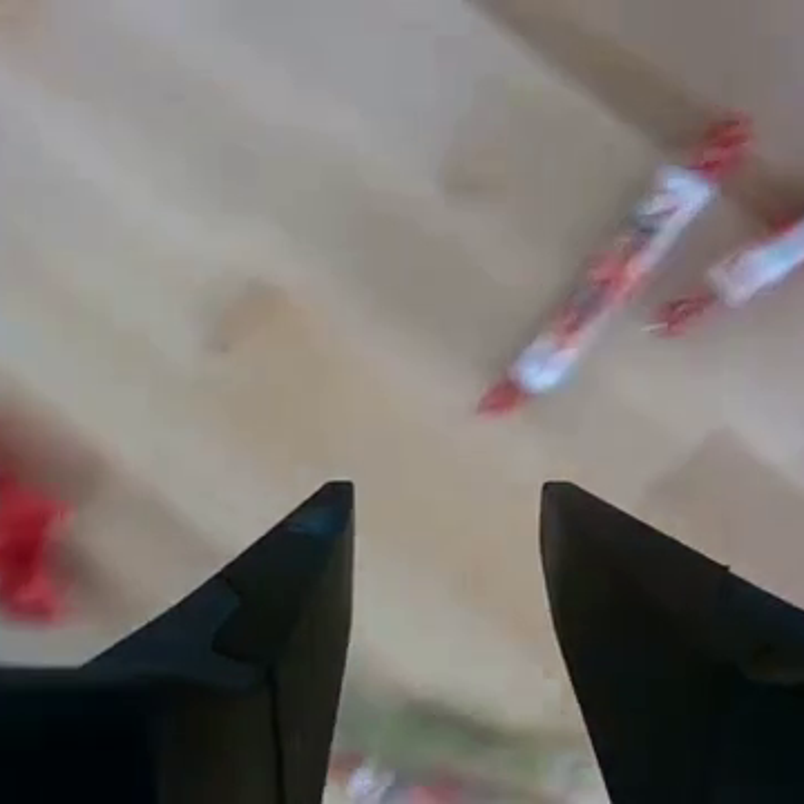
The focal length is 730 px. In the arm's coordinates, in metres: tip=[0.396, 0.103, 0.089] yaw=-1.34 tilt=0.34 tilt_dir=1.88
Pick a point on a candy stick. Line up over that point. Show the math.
Candy stick: at (619, 269)
Where the gripper would land: (554, 343)
Offset right in the image ≈ 0.015 m
Offset up in the image ≈ 0.020 m
Image right, in the arm's axes = (cos(yaw), sin(yaw)) = (cos(-1.34), sin(-1.34)) = (0.229, -0.973)
Image up, in the arm's axes = (-sin(yaw), cos(yaw)) = (0.973, 0.229)
Move = offset right · image right + offset up · image up = 0.015 · (0.229, -0.973) + 0.020 · (0.973, 0.229) = (0.023, -0.010) m
New position = tip + move = (0.396, 0.103) + (0.023, -0.010) = (0.419, 0.093) m
Distance to move = √(0.023² + (-0.010)²) = 0.025 m
Lined up before moving (within 0.02 m)? 0.025 ≥ 0.02, so no
